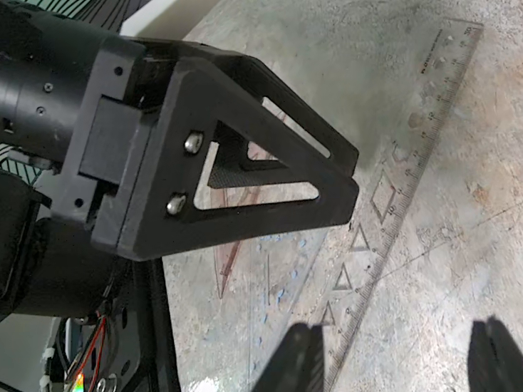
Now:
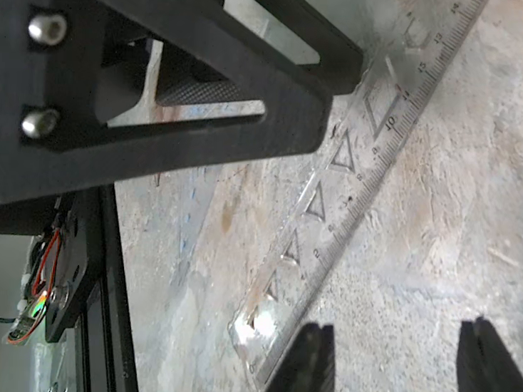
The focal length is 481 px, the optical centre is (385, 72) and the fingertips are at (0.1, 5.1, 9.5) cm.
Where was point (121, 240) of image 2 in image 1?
[174, 341]
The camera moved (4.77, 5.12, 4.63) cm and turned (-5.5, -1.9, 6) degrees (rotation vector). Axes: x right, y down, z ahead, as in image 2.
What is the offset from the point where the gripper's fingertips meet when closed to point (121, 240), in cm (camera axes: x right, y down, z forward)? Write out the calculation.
Match in image 1: (174, 341)
Lens distortion: small
With the camera's turn undone = (174, 341) rotated by (5.5, 1.9, -6) degrees = (227, 299)
Parallax in x = 227 − 121 = 106 px
Pixels from centre = 227 − 385 = -158 px
Depth = (focal length × move right − pixels from centre × move ahead) / parallax = (481 × 4.77 − (-158) × 4.63) / 106 = (2294.37 − (-731.54)) / 106 = 3025.91 / 106 = 28.5 cm
Right of the camera ≈ -15.8 cm
Down from the camera ≈ 9.3 cm
From the fingertips = (right, down, depth) − fingertips = (-15.8, 9.3, 28.5) − (0.1, 5.1, 9.5) = (-15.9, 4.2, 19.0) cm
Would the fingertips close on that exact spot? no
